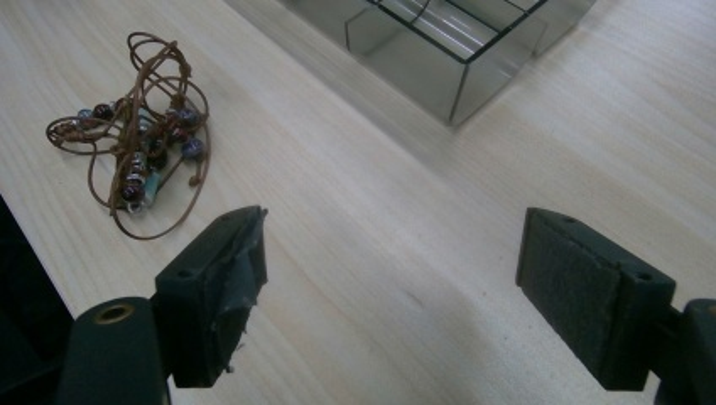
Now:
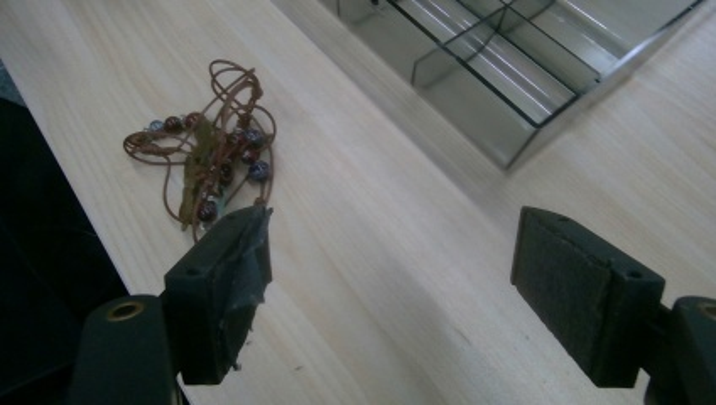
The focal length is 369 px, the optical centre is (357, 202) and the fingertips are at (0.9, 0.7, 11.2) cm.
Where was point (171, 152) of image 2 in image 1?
[98, 138]
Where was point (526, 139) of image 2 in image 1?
[459, 81]
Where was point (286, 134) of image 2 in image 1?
[223, 112]
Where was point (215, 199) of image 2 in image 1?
[141, 178]
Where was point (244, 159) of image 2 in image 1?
[175, 138]
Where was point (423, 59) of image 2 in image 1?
[354, 19]
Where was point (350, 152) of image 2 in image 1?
[290, 124]
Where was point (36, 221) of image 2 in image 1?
out of view
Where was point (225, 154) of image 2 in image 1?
[154, 134]
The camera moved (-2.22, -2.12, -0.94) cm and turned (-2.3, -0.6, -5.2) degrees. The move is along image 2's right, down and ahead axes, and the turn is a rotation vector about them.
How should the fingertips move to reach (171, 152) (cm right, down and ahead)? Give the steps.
In image 1: (98, 138)
Lens distortion: small
Without the rotation = (98, 138) rotated by (2.3, 0.6, 5.2) degrees = (109, 100)
Disparity in x = 109 - 171 = -62 px
Pixels from centre = 109 - 357 = -248 px
Depth = (focal length * move right - pixels from centre * move ahead) / disparity = (369 * (-2.22) - (-248) * (-0.94)) / (-62) = (-819.18 - 233.12) / (-62) = -1052.3 / (-62) = 17.0 cm
Right of the camera = (x - centre x) * depth / focal length = (171 - 357) * 17.0 / 369 = -8.6 cm
Down from the camera = (y - centre y) * depth / focal length = (152 - 202) * 17.0 / 369 = -2.3 cm
From the fingertips = (right, down, depth) - fingertips = (-8.6, -2.3, 17.0) - (0.9, 0.7, 11.2) = (-9.5, -3.0, 5.8) cm
Would closing now pinch that exact spot? no
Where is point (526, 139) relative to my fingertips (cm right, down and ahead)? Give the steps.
In image 1: (459, 81)
Lens distortion: small
Without the rotation = (459, 81) rotated by (2.3, 0.6, 5.2) degrees = (476, 74)
Disparity in y = 74 - 139 = -65 px
Pixels from centre = 74 - 202 = -128 px
Depth = (focal length * move down - pixels from centre * move ahead) / disparity = (369 * (-2.12) - (-128) * (-0.94)) / (-65) = (-782.28 - 120.32) / (-65) = -902.6 / (-65) = 13.9 cm
Right of the camera = (x - centre x) * depth / focal length = (526 - 357) * 13.9 / 369 = 6.4 cm
Down from the camera = (y - centre y) * depth / focal length = (139 - 202) * 13.9 / 369 = -2.4 cm
From the fingertips = (right, down, depth) - fingertips = (6.4, -2.4, 13.9) - (0.9, 0.7, 11.2) = (5.5, -3.1, 2.7) cm
Would closing now pinch that exact spot? no
